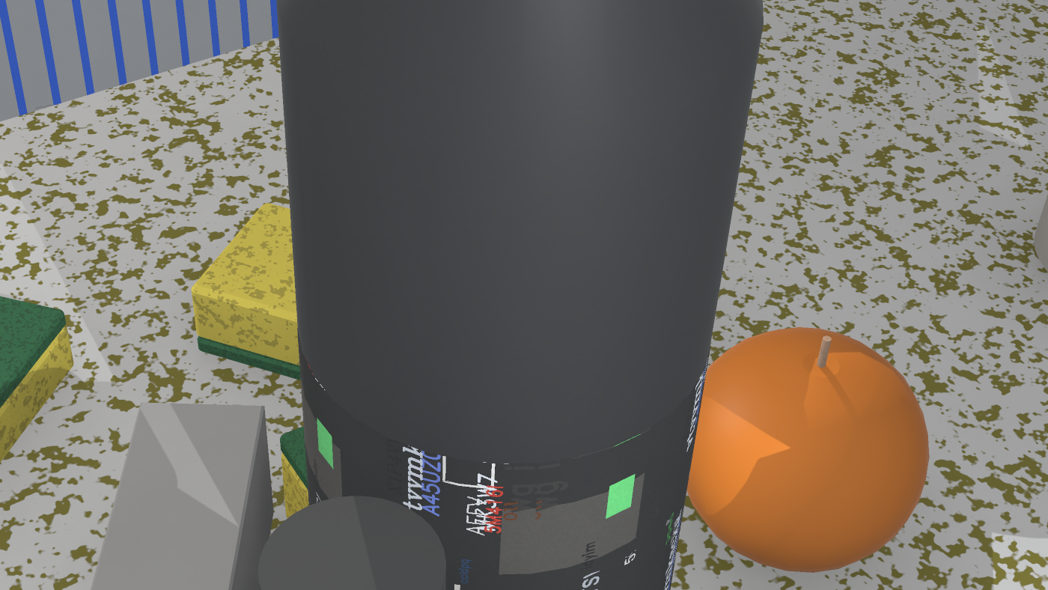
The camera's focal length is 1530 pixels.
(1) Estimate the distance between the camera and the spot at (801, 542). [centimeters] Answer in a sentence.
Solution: Seen from the camera, the spot at (801, 542) lies at a depth of 44.1 cm.
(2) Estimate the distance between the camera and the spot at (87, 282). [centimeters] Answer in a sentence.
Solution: Seen from the camera, the spot at (87, 282) lies at a depth of 56.9 cm.
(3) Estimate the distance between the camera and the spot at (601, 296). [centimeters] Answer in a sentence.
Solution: Seen from the camera, the spot at (601, 296) lies at a depth of 27.0 cm.
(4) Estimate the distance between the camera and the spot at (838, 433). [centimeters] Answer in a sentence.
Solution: Seen from the camera, the spot at (838, 433) lies at a depth of 43.4 cm.
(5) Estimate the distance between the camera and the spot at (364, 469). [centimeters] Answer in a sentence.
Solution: Seen from the camera, the spot at (364, 469) lies at a depth of 30.8 cm.
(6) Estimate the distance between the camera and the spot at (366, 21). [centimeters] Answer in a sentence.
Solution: Seen from the camera, the spot at (366, 21) lies at a depth of 24.8 cm.
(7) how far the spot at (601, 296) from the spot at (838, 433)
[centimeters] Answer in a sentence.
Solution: Measured point to point, the spot at (601, 296) and the spot at (838, 433) are 18.4 cm apart.
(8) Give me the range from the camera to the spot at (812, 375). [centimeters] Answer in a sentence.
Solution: The spot at (812, 375) appears at a camera distance of 44.4 cm.
